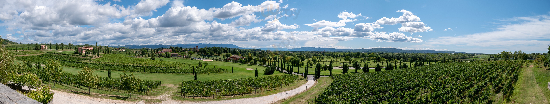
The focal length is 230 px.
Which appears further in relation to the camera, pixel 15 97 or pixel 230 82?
pixel 230 82

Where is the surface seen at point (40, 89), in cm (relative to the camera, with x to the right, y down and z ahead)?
(-2372, 380, 2288)

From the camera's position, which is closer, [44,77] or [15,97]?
[15,97]

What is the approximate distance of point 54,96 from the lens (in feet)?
69.9

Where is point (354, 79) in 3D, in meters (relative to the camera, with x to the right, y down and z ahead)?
(15.55, 5.45, 44.28)

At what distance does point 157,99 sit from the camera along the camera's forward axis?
2620 centimetres

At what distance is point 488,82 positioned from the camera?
31516 mm

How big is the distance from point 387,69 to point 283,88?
5682 centimetres

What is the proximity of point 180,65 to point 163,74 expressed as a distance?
2598 cm

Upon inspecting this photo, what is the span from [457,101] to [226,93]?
2532cm

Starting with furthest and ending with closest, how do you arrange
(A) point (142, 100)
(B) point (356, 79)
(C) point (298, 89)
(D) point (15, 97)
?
(B) point (356, 79)
(C) point (298, 89)
(A) point (142, 100)
(D) point (15, 97)

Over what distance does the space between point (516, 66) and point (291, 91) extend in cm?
5076

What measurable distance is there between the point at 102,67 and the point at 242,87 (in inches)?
2013

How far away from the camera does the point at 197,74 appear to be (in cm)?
5631

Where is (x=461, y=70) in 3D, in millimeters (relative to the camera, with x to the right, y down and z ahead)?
(40367, 4116, 49031)

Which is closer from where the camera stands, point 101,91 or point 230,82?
point 101,91

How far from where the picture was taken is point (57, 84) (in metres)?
29.4

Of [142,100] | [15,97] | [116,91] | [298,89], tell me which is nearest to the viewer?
[15,97]

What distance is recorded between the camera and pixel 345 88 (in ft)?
111

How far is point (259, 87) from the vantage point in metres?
36.9

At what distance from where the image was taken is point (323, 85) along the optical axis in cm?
4272

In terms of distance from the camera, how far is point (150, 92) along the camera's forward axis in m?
29.8

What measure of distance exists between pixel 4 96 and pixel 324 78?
49.5 metres
